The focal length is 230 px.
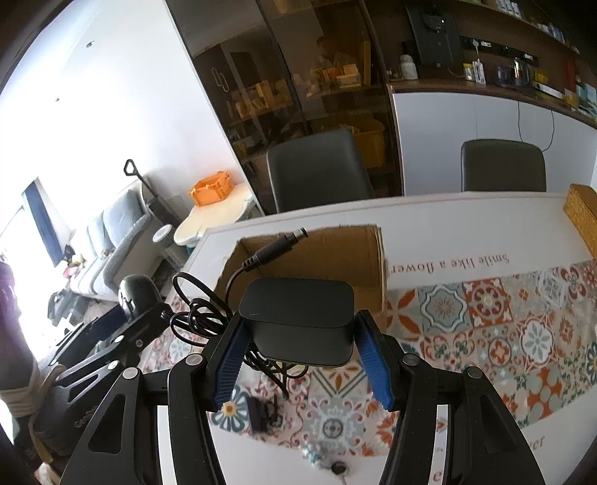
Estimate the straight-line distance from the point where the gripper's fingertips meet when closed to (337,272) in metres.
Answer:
0.275

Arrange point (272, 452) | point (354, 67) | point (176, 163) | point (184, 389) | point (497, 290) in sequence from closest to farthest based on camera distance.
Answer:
point (184, 389) < point (272, 452) < point (497, 290) < point (354, 67) < point (176, 163)

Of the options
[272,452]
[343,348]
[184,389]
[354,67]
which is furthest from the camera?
[354,67]

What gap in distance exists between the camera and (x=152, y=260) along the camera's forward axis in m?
1.828

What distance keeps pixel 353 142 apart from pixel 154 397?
935 millimetres

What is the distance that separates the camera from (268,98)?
93.8 centimetres

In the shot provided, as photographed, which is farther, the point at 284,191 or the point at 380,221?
the point at 284,191

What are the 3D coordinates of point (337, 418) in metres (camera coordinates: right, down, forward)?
(0.052, 0.237, 0.276)

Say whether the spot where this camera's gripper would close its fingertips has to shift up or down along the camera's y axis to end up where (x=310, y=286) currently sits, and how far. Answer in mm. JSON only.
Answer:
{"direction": "up", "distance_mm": 22}

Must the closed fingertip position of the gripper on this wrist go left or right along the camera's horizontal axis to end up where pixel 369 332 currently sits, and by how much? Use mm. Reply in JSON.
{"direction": "right", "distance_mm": 29}

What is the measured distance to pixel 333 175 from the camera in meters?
0.872

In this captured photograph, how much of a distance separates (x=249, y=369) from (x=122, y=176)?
2428 millimetres

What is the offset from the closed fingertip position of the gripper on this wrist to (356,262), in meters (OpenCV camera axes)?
(0.088, -0.027, 0.241)

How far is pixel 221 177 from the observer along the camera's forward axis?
1.504 m

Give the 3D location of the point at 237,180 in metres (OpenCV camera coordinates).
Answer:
(-0.490, -0.580, 1.643)

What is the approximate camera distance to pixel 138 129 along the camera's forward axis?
1349 mm

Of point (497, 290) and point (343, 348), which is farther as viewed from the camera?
point (497, 290)

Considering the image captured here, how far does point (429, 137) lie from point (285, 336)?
40.87 inches

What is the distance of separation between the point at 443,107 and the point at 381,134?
38.1 cm

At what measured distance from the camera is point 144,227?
1684mm

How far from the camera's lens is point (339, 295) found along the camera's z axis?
105 mm

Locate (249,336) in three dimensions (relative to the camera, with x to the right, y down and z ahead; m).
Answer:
(-0.027, 0.041, 0.111)

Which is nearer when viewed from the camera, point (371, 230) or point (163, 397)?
point (163, 397)

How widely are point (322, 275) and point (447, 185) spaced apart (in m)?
0.922

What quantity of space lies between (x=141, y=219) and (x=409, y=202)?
6.801 feet

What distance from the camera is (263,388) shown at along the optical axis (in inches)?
13.46

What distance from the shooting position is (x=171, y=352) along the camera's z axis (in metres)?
0.444
